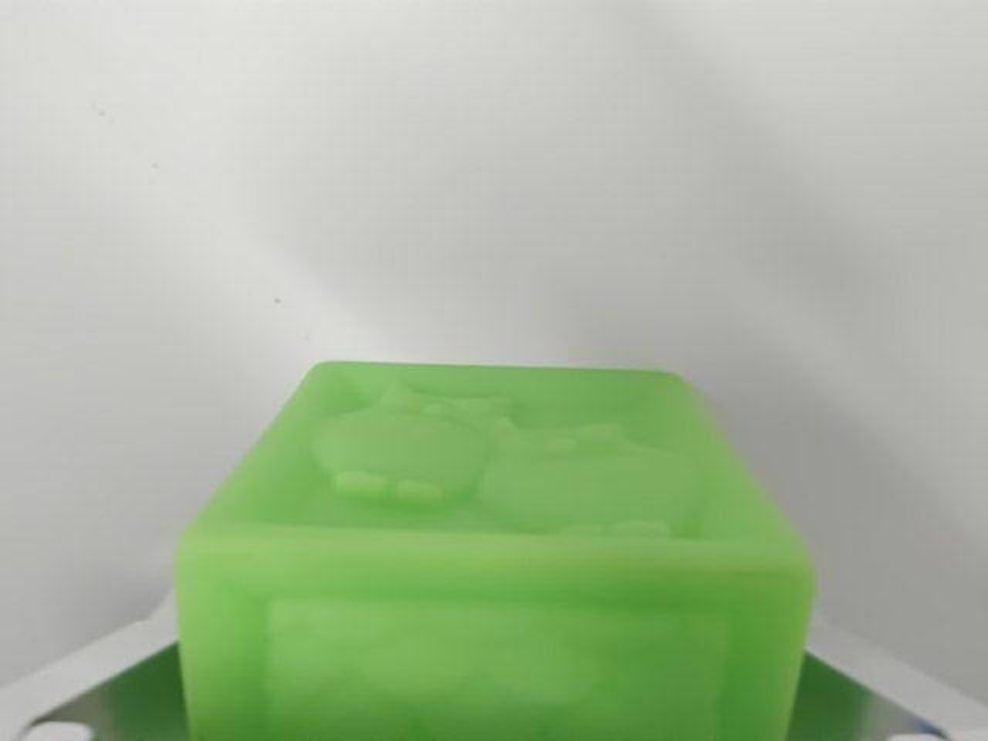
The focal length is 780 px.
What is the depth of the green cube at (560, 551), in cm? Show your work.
True size ≈ 5.5 cm
Edges: (179, 551), (805, 551)
Size in the image = 805 − 179 = 626 px
Distance = focal length × true size / size in the image = 780 × 5.5 / 626 = 6.9 cm
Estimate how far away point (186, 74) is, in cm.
10.1
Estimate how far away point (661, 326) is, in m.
0.111
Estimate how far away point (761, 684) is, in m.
0.073
